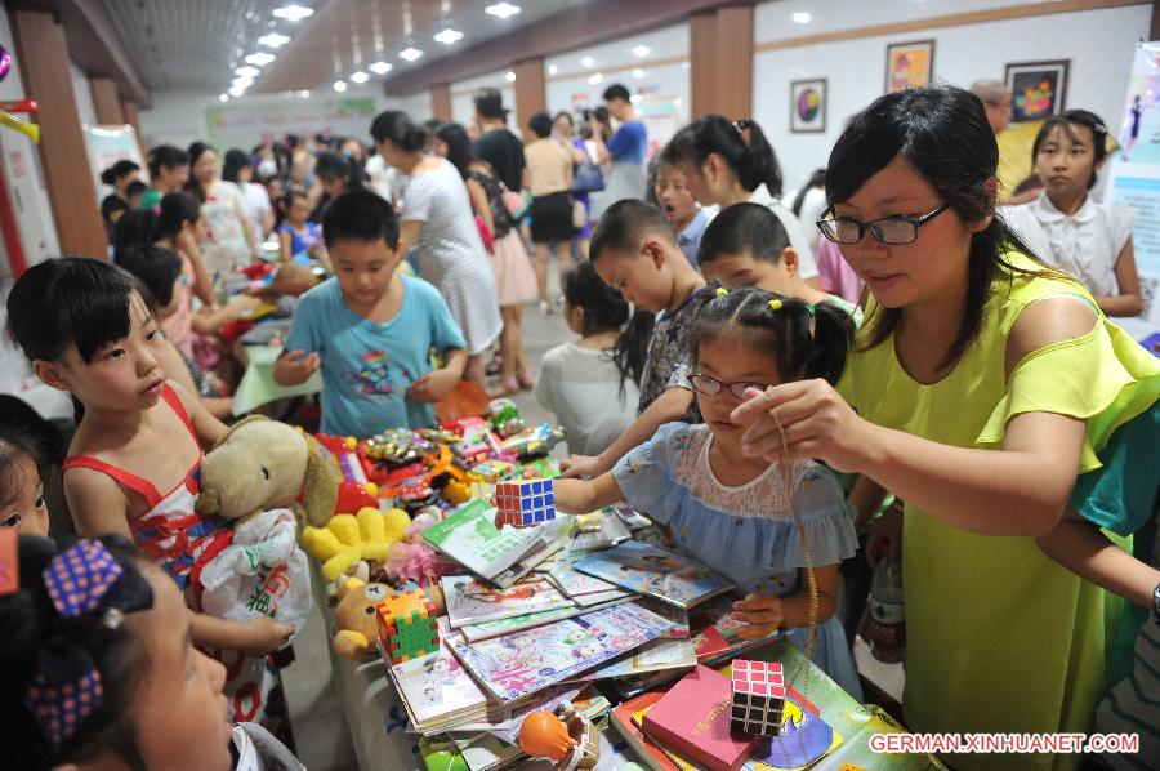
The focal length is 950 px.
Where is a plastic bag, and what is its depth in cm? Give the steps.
Pixel: (259, 573)
Opposite edges: (230, 620), (293, 513)
Apparent size = sqrt((293 - 230)^2 + (620 - 513)^2) = 124 px
Physical size: about 15.2 cm
Depth = focal length * physical size / apparent size = 950 * 15.2 / 124 = 116.5 cm
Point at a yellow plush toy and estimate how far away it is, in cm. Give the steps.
Pixel: (355, 539)
Opposite edges: (308, 553), (410, 520)
Apparent size = sqrt((410 - 308)^2 + (553 - 520)^2) = 107 px
Physical size: about 15.0 cm
Depth = focal length * physical size / apparent size = 950 * 15.0 / 107 = 133.2 cm
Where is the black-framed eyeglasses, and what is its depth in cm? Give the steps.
Pixel: (877, 227)
Opposite edges: (817, 228), (949, 208)
Apparent size = sqrt((949 - 817)^2 + (228 - 208)^2) = 134 px
Physical size: about 13.0 cm
Depth = focal length * physical size / apparent size = 950 * 13.0 / 134 = 92.2 cm
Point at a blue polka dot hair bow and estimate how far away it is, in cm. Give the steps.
Pixel: (74, 628)
Opposite edges: (53, 747), (105, 548)
Apparent size = sqrt((105 - 53)^2 + (747 - 548)^2) = 206 px
Physical size: about 14.1 cm
Depth = focal length * physical size / apparent size = 950 * 14.1 / 206 = 65.0 cm
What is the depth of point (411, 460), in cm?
158.8
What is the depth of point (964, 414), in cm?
97.8
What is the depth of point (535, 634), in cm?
103.0
